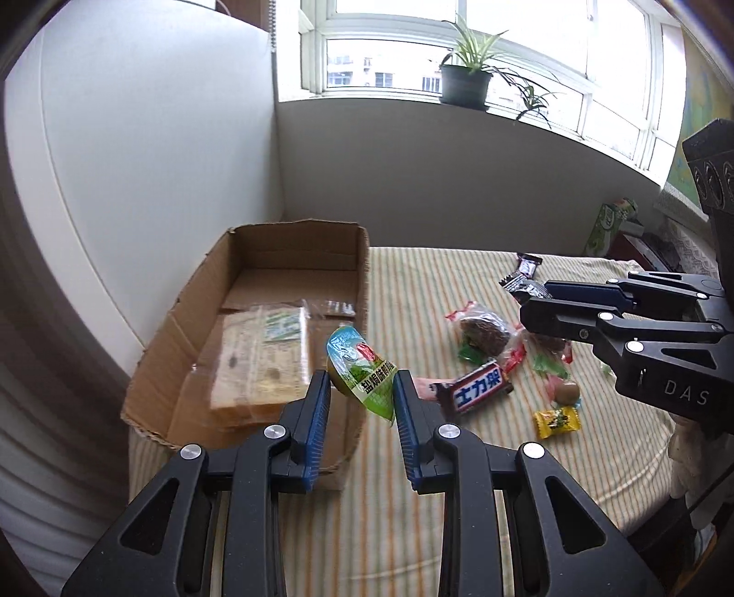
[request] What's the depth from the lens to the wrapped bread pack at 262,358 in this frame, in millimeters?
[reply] 203 mm
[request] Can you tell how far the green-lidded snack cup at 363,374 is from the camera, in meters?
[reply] 0.109 m
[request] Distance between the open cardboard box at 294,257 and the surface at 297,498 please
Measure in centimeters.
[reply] 26.3 cm
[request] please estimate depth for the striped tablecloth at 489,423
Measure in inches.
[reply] 8.1 in
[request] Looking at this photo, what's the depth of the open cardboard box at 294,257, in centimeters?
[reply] 33.6 cm
